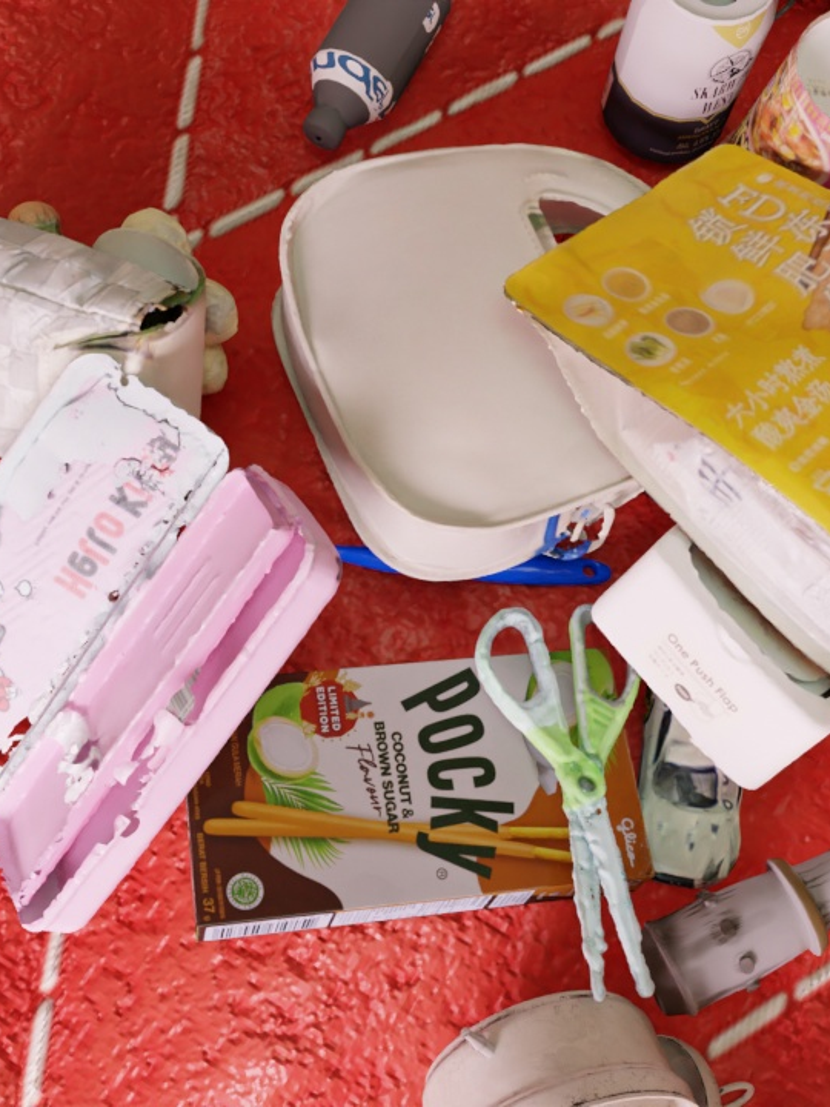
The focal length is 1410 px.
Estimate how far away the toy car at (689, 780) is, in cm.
62.0
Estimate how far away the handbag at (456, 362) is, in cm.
64.0
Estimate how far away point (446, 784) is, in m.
0.577
